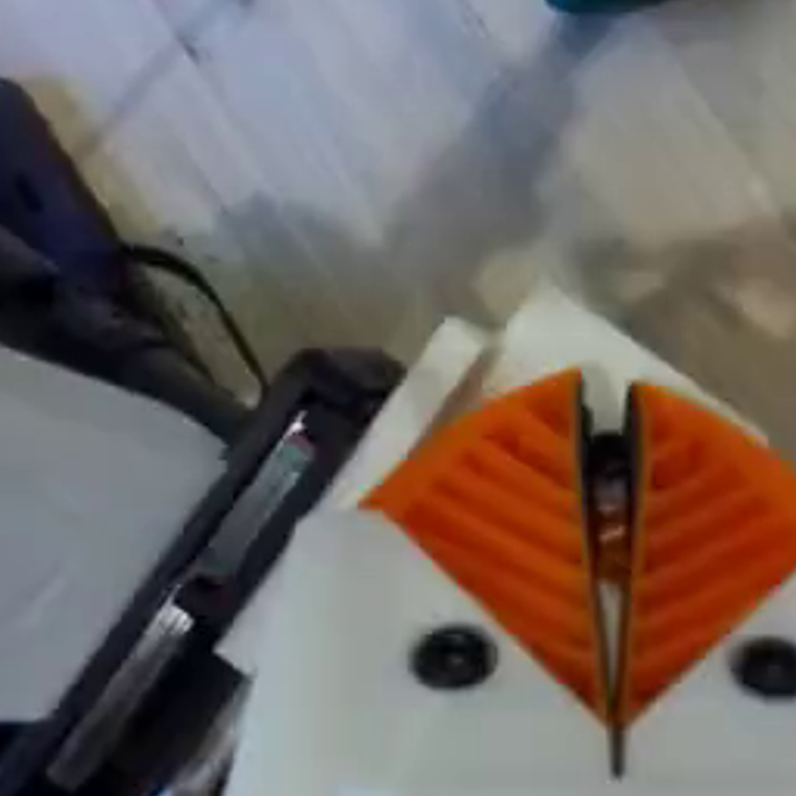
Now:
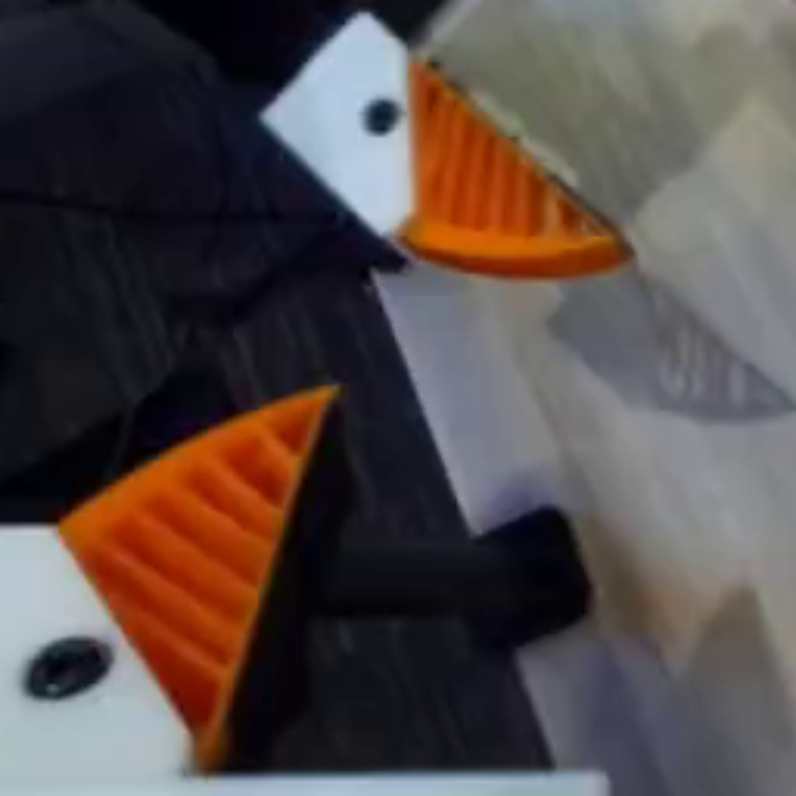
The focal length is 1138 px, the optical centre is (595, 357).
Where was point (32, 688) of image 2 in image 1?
on the gripper
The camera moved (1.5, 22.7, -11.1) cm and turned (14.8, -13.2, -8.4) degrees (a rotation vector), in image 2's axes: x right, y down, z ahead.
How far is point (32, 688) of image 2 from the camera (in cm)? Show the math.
In image 1: it moves with the camera, so can't triangulate
Depth by eye ~ 15.1 cm
